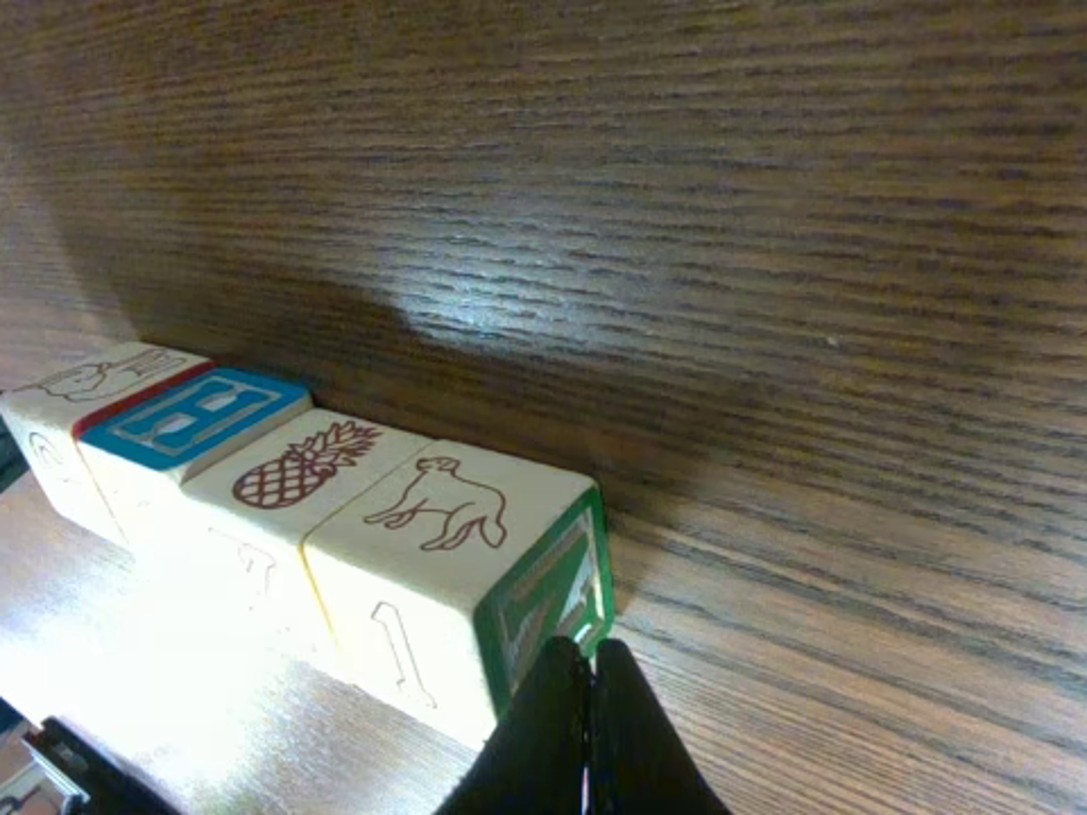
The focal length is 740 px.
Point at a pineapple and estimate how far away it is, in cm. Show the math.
Location: (284, 478)
Edge pixels: (245, 504), (368, 428)
Size in pixels = √((368 - 245)² + (504 - 428)²) = 145 px
True size ≈ 2.3 cm
Distance from the camera = focal length × true size / size in pixels = 740 × 2.3 / 145 = 11.7 cm
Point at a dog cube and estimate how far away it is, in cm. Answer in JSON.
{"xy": [460, 558], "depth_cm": 9.2}
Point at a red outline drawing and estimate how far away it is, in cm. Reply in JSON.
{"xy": [469, 501], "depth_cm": 10.2}
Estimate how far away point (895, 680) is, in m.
0.094
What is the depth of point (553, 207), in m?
0.088
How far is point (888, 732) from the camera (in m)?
0.099
